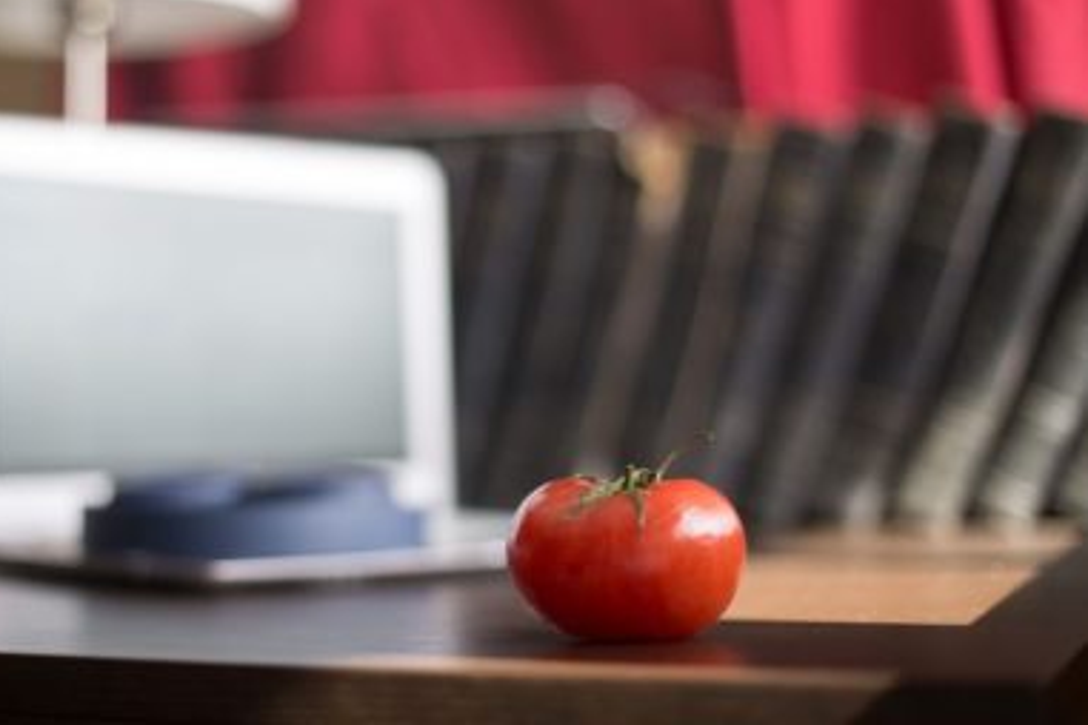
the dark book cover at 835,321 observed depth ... 1.972 m
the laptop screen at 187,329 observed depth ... 1.925 m
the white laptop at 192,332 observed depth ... 1.927 m
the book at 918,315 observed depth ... 1.940 m
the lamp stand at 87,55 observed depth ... 2.152 m
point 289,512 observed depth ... 1.663 m
